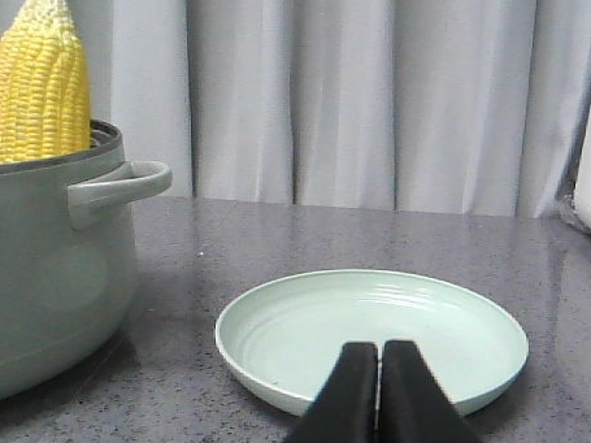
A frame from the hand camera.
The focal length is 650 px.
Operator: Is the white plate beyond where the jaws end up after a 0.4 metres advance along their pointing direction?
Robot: no
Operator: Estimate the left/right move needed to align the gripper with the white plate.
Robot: left: 0.065 metres
